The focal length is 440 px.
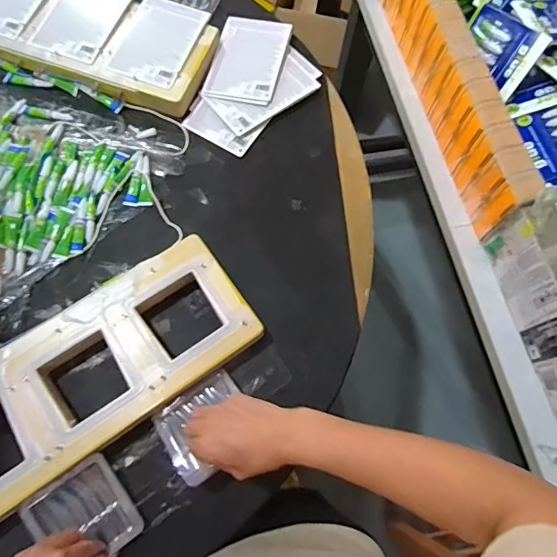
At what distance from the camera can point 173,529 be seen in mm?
527

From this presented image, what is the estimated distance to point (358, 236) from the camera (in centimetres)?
67.1

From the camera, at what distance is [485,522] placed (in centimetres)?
33.7

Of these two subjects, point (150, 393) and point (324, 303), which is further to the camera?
point (324, 303)

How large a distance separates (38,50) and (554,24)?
30.71 inches

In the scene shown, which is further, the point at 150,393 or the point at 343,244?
the point at 343,244

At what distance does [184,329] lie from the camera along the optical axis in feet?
1.99

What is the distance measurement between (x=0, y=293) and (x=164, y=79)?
39.6 centimetres

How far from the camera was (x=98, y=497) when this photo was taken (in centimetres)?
52.5

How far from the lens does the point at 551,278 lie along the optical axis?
542 millimetres

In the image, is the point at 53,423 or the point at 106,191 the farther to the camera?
the point at 106,191

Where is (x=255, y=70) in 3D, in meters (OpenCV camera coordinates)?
(-0.037, -0.341, 0.722)

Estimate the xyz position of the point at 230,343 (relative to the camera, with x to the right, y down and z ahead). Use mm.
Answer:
(-61, 83, 567)

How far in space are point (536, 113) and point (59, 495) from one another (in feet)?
2.59

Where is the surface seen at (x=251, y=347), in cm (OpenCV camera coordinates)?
(-3.5, 9.1, 59.2)

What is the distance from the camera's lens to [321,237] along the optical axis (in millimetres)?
664

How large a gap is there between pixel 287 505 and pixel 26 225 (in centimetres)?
56.4

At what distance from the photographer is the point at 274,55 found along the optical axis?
73.2 cm

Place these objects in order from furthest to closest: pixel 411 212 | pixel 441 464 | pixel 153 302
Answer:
pixel 411 212
pixel 153 302
pixel 441 464

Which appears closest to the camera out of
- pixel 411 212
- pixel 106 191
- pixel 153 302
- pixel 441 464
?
pixel 441 464

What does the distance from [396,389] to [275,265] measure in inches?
34.55

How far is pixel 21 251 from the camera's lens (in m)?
0.61

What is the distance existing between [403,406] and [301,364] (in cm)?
87.9
